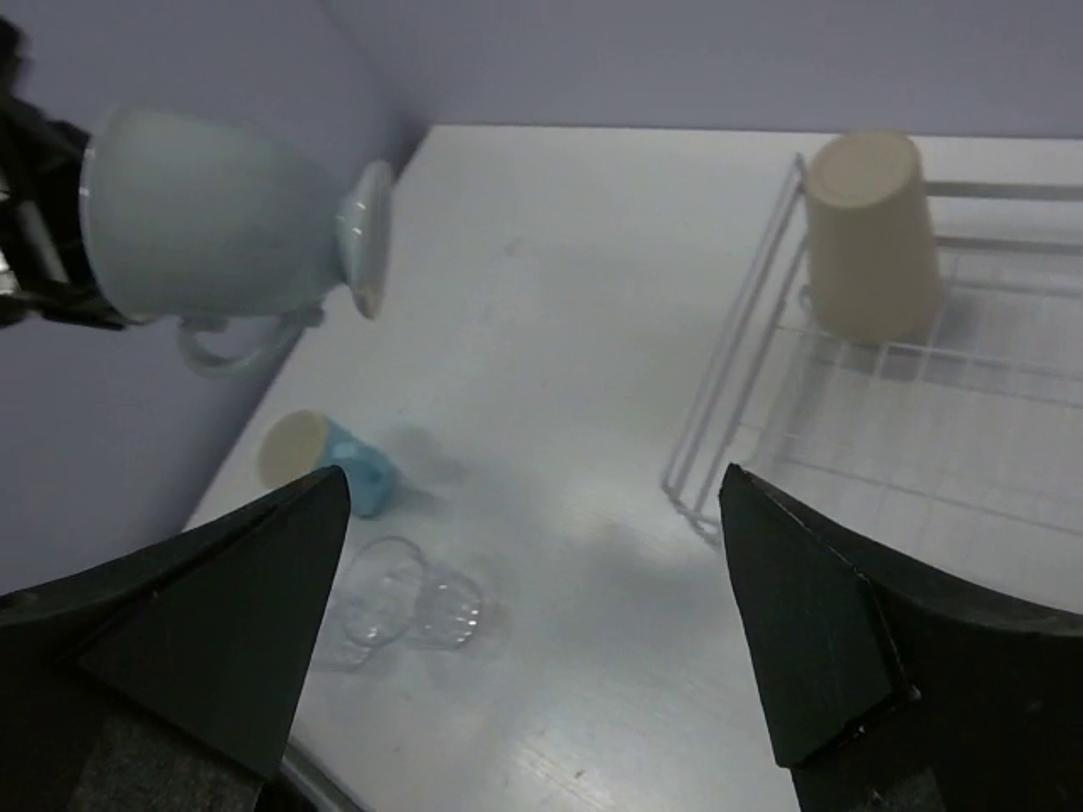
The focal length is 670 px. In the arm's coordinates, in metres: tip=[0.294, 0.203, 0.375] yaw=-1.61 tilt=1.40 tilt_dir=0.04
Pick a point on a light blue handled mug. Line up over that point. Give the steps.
Light blue handled mug: at (212, 224)
Where the gripper would land: (792, 675)
Offset right in the picture ≈ -0.129 m
Offset up in the picture ≈ 0.121 m
Picture right, in the arm's axes = (cos(yaw), sin(yaw)) = (cos(-1.61), sin(-1.61)) = (-0.039, -0.999)
Picture up, in the arm's axes = (-sin(yaw), cos(yaw)) = (0.999, -0.039)
Move = offset right × picture right + offset up × picture up = -0.129 × (-0.039, -0.999) + 0.121 × (0.999, -0.039) = (0.126, 0.124) m
Goal = tip + move = (0.294, 0.203) + (0.126, 0.124) = (0.420, 0.327) m
Distance to move = √(0.126² + 0.124²) = 0.177 m
Lined up already (within 0.02 m)? 0.177 ≥ 0.02, so no
